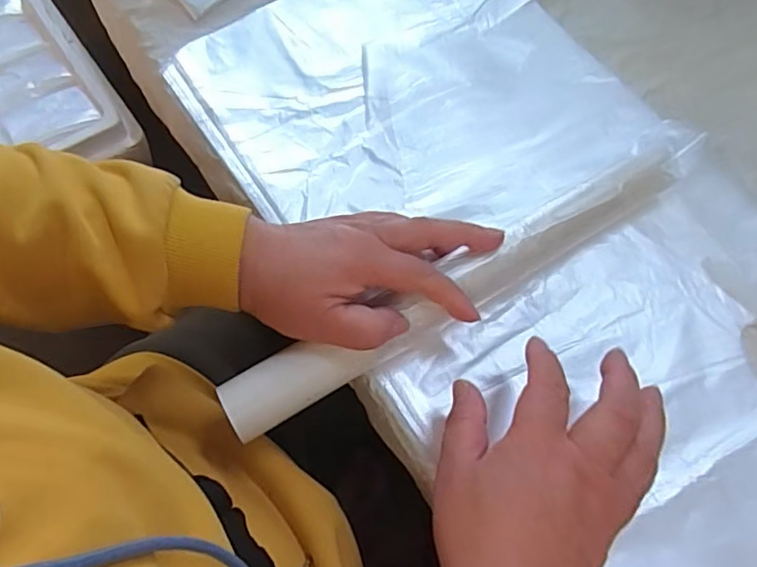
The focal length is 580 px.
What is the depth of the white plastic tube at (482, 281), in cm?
39.2
